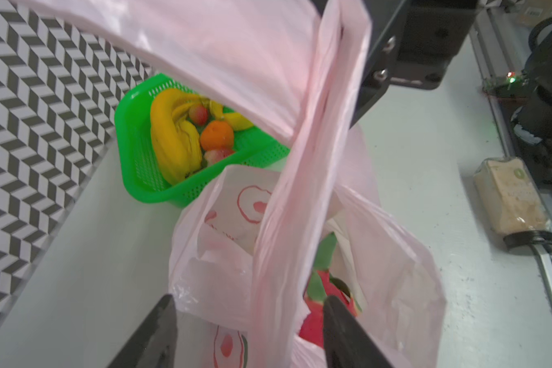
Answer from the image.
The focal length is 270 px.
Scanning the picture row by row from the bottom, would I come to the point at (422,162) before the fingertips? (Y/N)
N

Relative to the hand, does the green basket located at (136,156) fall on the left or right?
left

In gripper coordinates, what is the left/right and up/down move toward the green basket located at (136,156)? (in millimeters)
left: 170 mm and down: 117 mm

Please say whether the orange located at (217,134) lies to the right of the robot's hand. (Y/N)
N

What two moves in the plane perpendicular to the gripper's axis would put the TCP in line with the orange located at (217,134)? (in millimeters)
left: 41 mm and down: 99 mm

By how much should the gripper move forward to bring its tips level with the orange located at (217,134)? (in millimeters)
376 mm

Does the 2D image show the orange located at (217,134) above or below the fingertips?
above

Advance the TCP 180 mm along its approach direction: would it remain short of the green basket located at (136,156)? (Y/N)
Y

